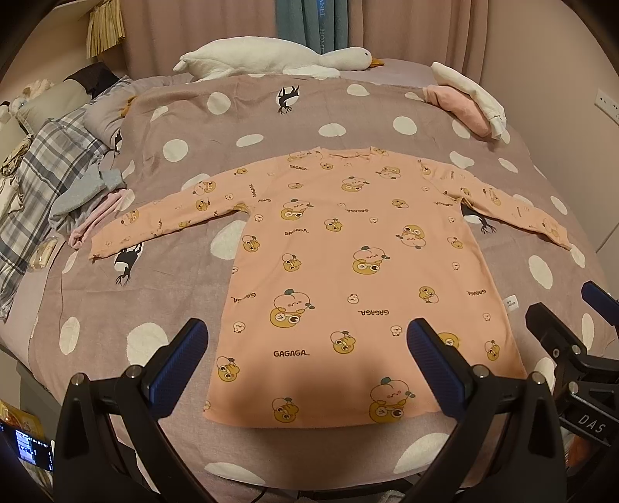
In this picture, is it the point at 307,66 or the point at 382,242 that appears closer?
the point at 382,242

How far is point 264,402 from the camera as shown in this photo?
186 millimetres

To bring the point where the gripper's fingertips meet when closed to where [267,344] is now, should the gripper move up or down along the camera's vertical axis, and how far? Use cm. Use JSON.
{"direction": "down", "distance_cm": 5.8}

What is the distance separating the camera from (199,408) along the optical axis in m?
0.18

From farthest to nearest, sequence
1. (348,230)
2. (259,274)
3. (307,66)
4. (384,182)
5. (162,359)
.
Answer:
(307,66), (384,182), (348,230), (259,274), (162,359)

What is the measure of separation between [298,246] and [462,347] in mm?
236

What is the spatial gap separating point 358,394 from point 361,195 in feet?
0.94

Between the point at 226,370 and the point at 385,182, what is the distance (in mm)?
368

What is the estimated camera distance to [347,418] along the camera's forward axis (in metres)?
0.17

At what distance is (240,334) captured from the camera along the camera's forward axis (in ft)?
0.76

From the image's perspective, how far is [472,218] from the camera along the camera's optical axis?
1.088 feet

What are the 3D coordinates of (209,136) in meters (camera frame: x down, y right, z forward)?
(-0.303, -0.263, 0.522)

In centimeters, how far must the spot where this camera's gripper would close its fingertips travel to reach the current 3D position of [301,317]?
11.9

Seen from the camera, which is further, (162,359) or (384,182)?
(384,182)

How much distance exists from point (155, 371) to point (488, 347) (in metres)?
0.30

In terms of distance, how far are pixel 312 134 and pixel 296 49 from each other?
457 mm

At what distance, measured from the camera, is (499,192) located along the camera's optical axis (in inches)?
14.68

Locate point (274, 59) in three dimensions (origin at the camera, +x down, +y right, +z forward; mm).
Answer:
(-634, -120, 576)

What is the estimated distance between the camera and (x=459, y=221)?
1.040 feet

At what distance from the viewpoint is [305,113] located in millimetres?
545

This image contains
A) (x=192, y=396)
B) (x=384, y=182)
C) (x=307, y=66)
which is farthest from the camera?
(x=307, y=66)

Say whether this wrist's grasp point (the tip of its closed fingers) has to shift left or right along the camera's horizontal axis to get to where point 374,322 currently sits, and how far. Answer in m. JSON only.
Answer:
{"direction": "right", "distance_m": 0.068}

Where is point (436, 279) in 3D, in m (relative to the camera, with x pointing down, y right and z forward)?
(0.033, 0.157, 0.266)

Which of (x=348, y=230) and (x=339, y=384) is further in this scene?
(x=348, y=230)

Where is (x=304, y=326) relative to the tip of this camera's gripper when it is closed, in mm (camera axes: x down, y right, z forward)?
(41, -6, 106)

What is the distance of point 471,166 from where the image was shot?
431 mm

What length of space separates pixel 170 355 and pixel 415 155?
21.32 inches
